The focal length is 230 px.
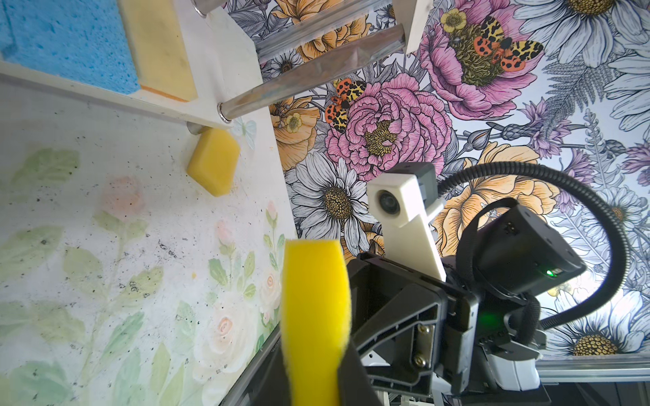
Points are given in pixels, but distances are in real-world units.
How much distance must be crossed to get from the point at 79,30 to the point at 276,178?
1.523 ft

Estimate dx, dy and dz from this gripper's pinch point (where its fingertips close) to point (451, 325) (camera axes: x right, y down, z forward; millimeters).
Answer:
(92, 32, 61)

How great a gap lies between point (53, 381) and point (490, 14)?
3.183ft

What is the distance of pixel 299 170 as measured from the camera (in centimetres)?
76.4

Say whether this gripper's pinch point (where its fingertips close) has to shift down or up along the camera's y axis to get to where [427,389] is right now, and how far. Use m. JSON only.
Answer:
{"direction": "down", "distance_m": 0.069}

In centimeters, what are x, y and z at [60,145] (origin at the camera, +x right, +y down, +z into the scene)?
(-24.0, -4.3, 21.3)

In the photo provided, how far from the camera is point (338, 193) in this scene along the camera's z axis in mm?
733

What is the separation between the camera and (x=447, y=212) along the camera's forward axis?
652mm

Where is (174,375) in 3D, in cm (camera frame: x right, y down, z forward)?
(-16.6, 19.7, 26.8)

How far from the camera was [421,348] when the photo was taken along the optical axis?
149 mm

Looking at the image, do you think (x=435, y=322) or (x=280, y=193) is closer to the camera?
(x=435, y=322)

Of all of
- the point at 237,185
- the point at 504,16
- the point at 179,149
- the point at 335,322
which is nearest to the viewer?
the point at 335,322

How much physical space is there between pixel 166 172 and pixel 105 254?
120mm

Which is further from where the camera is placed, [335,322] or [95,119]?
[95,119]

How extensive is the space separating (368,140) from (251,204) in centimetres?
40.4

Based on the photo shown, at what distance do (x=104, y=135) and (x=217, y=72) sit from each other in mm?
180

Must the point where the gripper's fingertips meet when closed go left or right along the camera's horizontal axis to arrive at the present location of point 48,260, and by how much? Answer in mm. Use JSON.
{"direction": "left", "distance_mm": 223}

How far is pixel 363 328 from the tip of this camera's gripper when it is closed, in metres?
0.06

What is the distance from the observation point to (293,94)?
12.65 inches

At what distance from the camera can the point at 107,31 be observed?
0.20m

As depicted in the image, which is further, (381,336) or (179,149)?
(179,149)

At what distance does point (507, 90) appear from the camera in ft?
1.95

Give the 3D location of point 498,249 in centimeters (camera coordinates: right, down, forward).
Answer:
(15.1, 4.2, 18.9)

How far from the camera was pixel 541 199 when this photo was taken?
589 mm

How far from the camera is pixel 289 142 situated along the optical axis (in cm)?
77.0

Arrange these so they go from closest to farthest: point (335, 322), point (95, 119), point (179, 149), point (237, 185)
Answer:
point (335, 322)
point (95, 119)
point (179, 149)
point (237, 185)

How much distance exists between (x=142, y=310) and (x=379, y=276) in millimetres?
256
